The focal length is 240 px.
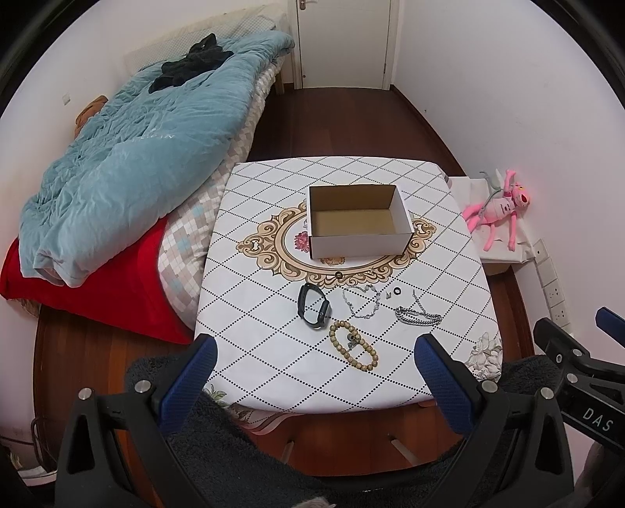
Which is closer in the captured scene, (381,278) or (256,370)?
(256,370)

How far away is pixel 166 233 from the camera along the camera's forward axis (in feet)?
1.391

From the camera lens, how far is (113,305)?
45.7 centimetres

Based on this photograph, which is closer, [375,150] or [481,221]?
[481,221]

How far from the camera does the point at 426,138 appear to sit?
4.538 feet

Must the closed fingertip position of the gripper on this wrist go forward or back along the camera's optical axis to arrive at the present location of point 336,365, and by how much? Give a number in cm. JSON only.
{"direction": "forward", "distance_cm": 21.3}

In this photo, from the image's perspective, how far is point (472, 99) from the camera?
2.640 ft

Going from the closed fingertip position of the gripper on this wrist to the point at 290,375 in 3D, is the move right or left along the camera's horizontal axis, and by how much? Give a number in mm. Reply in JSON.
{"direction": "left", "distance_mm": 36}

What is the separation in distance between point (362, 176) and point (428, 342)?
512mm

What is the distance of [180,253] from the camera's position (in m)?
0.421

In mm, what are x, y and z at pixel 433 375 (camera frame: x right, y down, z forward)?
(50, 46, 84)

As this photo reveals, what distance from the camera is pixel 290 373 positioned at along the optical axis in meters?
0.339

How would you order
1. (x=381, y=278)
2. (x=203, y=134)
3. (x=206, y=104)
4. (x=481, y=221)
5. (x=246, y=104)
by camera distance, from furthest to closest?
(x=481, y=221) > (x=246, y=104) > (x=206, y=104) > (x=203, y=134) > (x=381, y=278)

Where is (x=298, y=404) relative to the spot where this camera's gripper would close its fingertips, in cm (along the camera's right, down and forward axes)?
(-2.4, 17.3, 18.6)

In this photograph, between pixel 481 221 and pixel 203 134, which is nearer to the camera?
pixel 203 134

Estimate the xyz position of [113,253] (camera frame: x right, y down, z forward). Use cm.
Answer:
(-39.5, -2.4, 34.7)

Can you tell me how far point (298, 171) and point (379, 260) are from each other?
11.65 inches

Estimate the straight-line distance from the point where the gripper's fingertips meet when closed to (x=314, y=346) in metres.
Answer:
0.247

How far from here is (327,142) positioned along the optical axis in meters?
1.329

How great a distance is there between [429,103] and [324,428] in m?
1.941

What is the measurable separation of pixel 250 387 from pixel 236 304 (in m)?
0.144

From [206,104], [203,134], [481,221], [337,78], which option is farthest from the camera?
[337,78]

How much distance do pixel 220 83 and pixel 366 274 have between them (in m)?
0.833

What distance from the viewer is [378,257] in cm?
43.2

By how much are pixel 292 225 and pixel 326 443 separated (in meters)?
0.674

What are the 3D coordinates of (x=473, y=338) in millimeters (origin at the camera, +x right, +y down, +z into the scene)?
(287, 132, 348)

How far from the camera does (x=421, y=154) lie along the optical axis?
128.4cm
